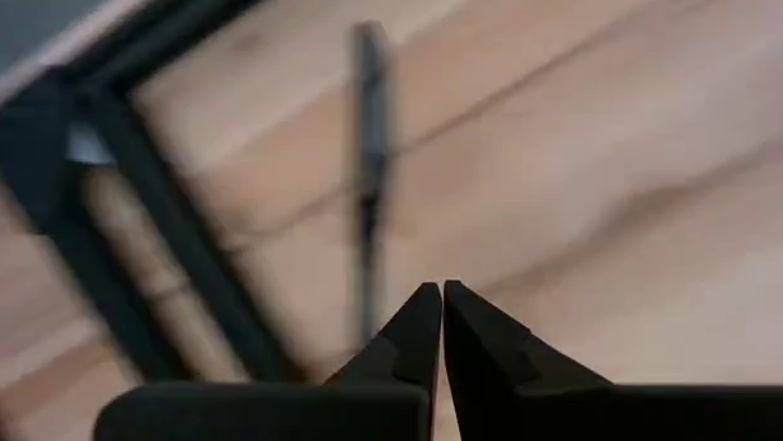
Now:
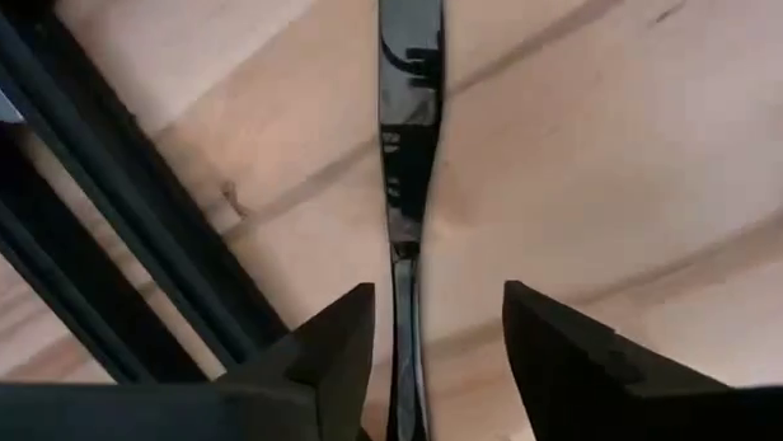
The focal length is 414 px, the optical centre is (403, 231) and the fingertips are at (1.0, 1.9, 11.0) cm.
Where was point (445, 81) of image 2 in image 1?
[393, 145]
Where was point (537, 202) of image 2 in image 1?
[453, 224]
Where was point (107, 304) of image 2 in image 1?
[135, 308]
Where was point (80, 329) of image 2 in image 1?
[110, 330]
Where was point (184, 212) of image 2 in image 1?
[206, 234]
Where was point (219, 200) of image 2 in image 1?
[232, 224]
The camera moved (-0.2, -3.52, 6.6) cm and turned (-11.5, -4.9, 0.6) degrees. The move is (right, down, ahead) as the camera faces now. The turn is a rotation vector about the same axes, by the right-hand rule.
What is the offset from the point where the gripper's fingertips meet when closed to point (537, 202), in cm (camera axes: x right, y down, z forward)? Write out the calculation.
In image 1: (453, 224)
Lens distortion: small
With the camera's turn undone = (453, 224) rotated by (11.5, 4.9, -0.6) degrees = (491, 138)
Shift in y = 138 - 202 = -64 px
Pixels from centre = 138 - 231 = -93 px
Depth = (focal length * move down - pixels from centre * move ahead) / shift = (414 * (-3.52) - (-93) * 6.6) / (-64) = (-1457.28 - (-613.8)) / (-64) = -843.48 / (-64) = 13.2 cm
Right of the camera = (x - centre x) * depth / focal length = (537 - 403) * 13.2 / 414 = 4.3 cm
Down from the camera = (y - centre y) * depth / focal length = (202 - 231) * 13.2 / 414 = -0.9 cm
Offset = (right, down, depth) - fingertips = (4.3, -0.9, 13.2) - (1.0, 1.9, 11.0) = (3.3, -2.8, 2.2) cm
If I closed now, would that point be between the fingertips? no
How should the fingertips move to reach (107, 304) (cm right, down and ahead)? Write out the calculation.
In image 1: (135, 308)
Lens distortion: small
With the camera's turn undone = (135, 308) rotated by (11.5, 4.9, -0.6) degrees = (187, 225)
Shift in x = 187 - 107 = 80 px
Pixels from centre = 187 - 403 = -216 px
Depth = (focal length * move right - pixels from centre * move ahead) / shift = (414 * (-0.2) - (-216) * 6.6) / 80 = (-82.8 - (-1425.6)) / 80 = 1342.8 / 80 = 16.8 cm
Right of the camera ~ -12.2 cm
Down from the camera ~ 3.0 cm
Offset = (right, down, depth) - fingertips = (-12.2, 3.0, 16.8) - (1.0, 1.9, 11.0) = (-13.2, 1.1, 5.8) cm
If I closed now, would that point be between the fingertips? no
